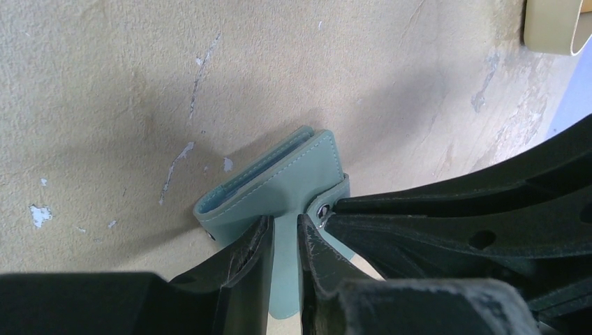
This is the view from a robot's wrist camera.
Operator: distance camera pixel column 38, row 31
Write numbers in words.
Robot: Nine centimetres.
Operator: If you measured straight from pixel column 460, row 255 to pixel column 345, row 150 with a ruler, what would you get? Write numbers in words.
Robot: Nine centimetres.
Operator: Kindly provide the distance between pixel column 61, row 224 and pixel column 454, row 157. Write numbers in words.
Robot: Thirty-two centimetres.
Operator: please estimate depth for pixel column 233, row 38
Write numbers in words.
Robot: Twelve centimetres.
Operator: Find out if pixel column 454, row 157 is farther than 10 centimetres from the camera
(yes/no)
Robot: Yes.
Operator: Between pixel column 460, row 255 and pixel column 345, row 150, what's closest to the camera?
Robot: Pixel column 460, row 255.
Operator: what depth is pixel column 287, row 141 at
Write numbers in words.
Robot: Sixteen centimetres.
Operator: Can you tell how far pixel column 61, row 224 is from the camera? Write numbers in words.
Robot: Eleven centimetres.
